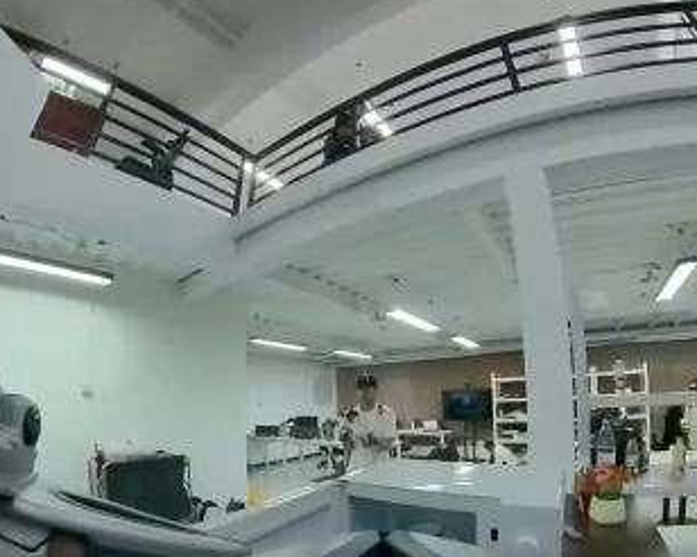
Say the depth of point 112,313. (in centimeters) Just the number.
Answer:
318.3
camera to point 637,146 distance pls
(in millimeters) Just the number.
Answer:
1339
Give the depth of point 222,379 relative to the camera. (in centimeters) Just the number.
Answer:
401.8
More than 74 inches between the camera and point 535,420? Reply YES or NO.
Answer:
NO.
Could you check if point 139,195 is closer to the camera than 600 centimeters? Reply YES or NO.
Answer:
YES.
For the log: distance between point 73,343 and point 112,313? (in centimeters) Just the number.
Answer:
48.7
